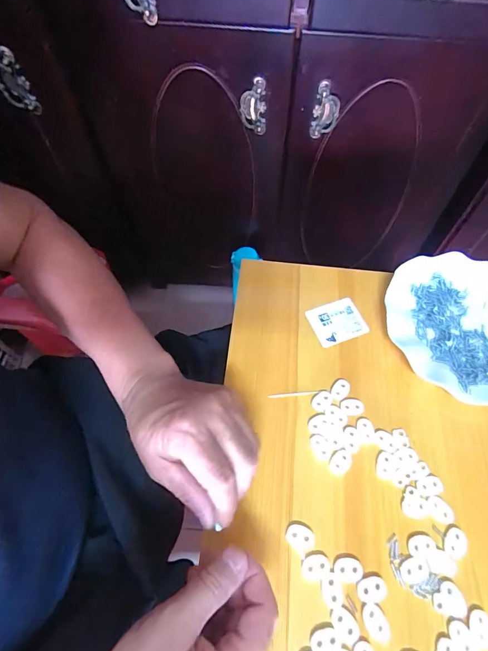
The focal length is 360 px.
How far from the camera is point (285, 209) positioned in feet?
2.499

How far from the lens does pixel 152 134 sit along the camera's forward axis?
0.629m

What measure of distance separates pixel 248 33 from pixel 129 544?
0.627m

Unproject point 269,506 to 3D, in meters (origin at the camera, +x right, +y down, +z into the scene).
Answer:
(0.023, 0.158, 0.326)

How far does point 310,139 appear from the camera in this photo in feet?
2.018

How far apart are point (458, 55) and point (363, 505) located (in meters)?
0.580

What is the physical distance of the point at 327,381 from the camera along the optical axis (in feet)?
1.255

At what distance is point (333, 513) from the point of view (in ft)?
1.059

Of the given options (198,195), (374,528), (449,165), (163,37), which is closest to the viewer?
(374,528)

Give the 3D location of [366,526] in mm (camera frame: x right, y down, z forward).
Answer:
(107, 173, 319)

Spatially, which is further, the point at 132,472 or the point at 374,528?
the point at 132,472

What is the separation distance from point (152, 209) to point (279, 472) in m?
0.619

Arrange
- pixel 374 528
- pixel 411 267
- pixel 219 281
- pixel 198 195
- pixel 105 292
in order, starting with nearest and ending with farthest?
pixel 374 528
pixel 105 292
pixel 411 267
pixel 198 195
pixel 219 281

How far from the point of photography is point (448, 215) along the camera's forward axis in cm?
68.5

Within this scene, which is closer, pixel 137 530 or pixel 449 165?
pixel 137 530

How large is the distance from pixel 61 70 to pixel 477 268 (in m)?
0.620

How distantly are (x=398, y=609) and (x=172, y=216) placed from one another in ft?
2.405

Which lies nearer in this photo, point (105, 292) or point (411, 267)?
point (105, 292)

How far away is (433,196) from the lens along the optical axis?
671 mm

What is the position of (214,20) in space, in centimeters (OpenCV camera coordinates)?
(-3.7, -40.0, 46.5)

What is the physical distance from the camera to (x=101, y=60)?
503 mm

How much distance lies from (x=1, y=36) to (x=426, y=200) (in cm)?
71.4

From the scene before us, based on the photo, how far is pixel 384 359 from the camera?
1.299ft
